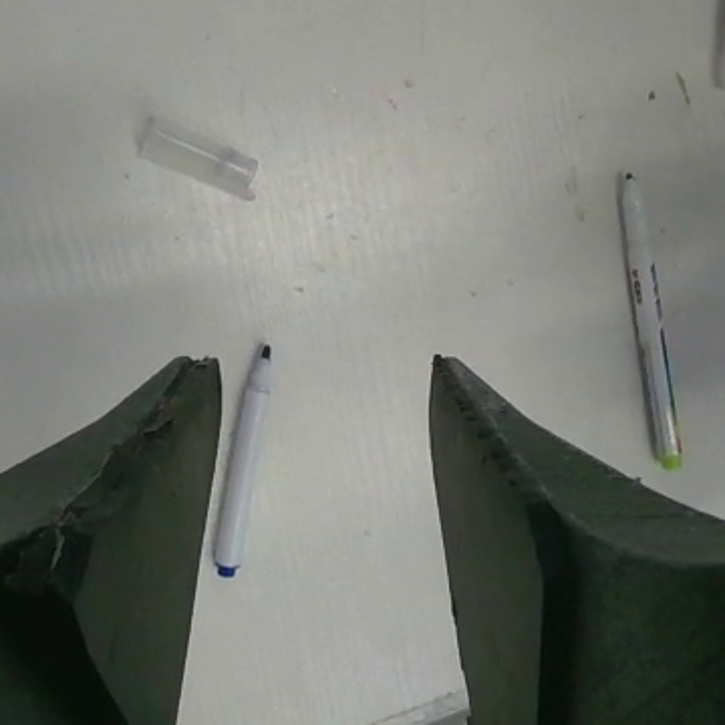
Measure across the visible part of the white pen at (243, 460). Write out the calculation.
True span ≈ 8.8 cm
Edge pixels: (224, 577), (262, 346)
Apparent span = √((262 - 224)² + (577 - 346)²) = 234 px
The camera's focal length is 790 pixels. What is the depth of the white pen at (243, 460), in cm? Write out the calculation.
Distance from the camera = focal length · true span / apparent span = 790 · 8.8 / 234 = 29.7 cm
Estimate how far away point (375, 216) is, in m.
0.305
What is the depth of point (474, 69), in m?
0.310
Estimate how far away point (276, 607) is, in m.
0.307
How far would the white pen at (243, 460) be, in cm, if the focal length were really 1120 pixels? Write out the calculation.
Distance from the camera = focal length · true span / apparent span = 1120 · 8.8 / 234 = 42.1 cm
